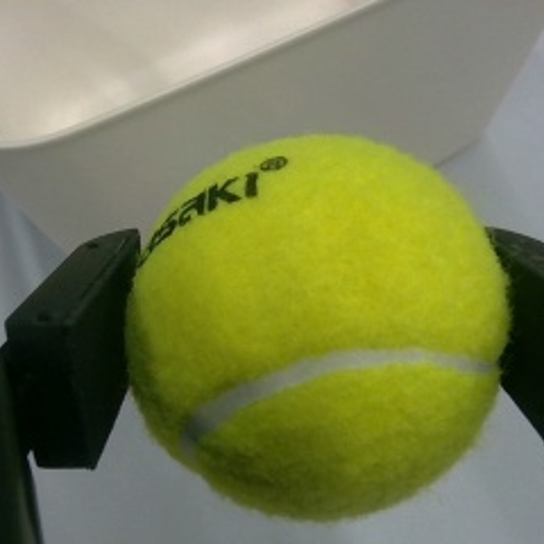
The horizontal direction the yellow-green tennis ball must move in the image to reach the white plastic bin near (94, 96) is left.
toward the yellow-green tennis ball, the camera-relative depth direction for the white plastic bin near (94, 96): closer
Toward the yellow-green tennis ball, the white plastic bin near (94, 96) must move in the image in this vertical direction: down.
